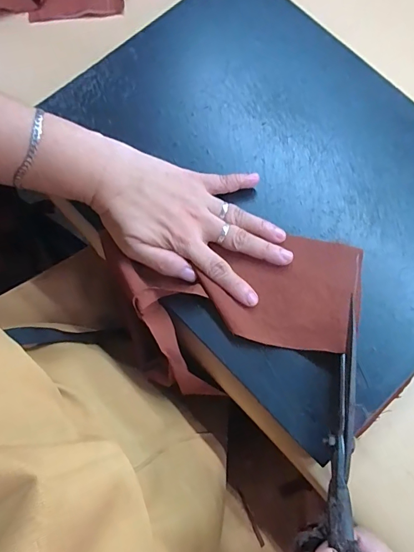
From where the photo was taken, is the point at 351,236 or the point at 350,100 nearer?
the point at 351,236

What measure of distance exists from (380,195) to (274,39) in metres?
0.187

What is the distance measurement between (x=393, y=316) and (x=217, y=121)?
239mm

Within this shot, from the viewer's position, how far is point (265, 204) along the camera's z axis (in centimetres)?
35.2

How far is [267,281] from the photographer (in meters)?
0.329

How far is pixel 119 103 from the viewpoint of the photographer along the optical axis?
1.292 feet

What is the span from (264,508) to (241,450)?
0.202ft

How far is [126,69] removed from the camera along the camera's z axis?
406mm

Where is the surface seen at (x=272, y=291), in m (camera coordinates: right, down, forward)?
(0.057, 0.014, 0.326)

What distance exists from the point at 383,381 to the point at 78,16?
1.552ft

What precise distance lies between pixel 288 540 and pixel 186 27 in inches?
20.54

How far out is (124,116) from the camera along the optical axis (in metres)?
0.388

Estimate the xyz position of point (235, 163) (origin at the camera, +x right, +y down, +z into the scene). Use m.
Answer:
(0.028, -0.100, 0.365)

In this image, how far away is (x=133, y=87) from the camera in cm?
40.0

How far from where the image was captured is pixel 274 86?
15.17 inches

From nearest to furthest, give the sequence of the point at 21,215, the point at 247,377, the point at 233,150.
the point at 247,377, the point at 233,150, the point at 21,215

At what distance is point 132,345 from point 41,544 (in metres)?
0.277

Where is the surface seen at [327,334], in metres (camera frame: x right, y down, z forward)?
(0.098, 0.047, 0.301)

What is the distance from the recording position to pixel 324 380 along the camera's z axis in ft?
0.974

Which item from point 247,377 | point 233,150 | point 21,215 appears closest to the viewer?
point 247,377

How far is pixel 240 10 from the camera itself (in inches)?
16.18

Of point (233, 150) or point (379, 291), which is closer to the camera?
point (379, 291)

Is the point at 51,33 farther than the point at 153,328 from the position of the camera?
Yes
